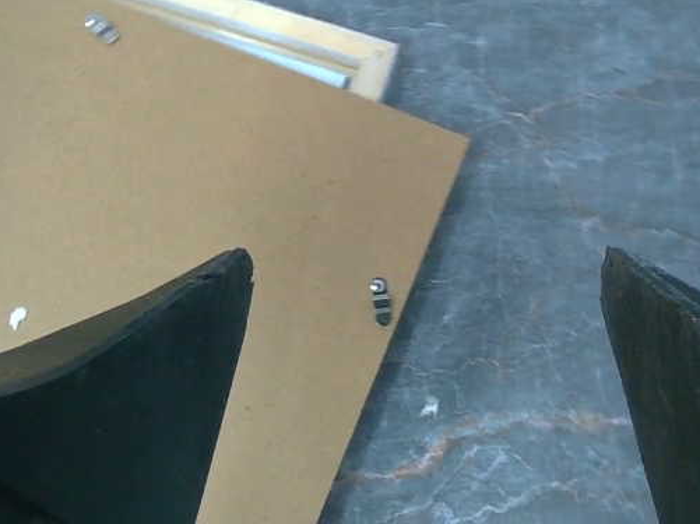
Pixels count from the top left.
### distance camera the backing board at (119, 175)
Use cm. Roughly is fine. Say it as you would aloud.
thirty centimetres

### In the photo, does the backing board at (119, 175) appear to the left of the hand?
yes

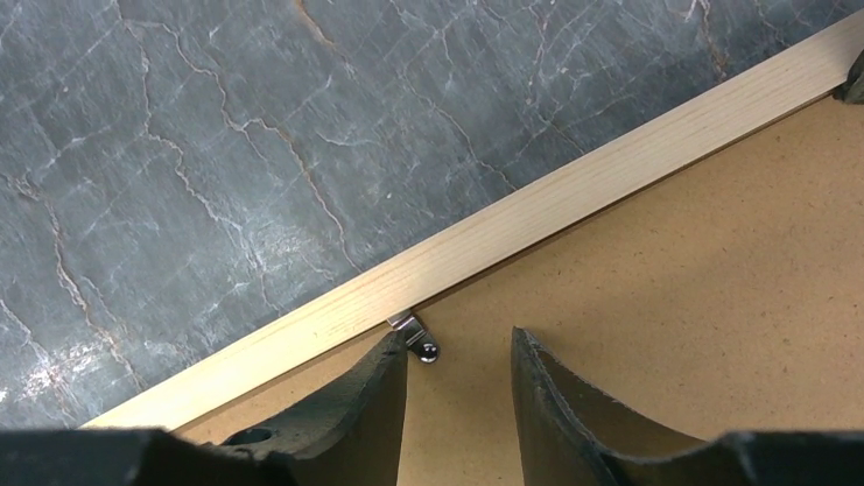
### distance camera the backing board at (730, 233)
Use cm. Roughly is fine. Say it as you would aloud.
sixteen centimetres

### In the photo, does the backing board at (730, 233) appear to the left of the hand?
no

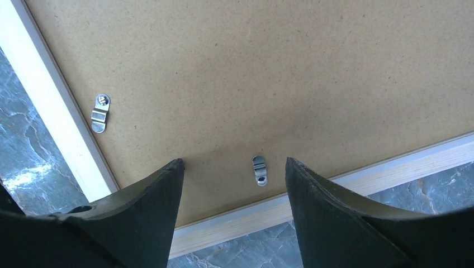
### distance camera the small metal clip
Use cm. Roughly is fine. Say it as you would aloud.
sixteen centimetres

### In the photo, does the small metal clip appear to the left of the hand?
no

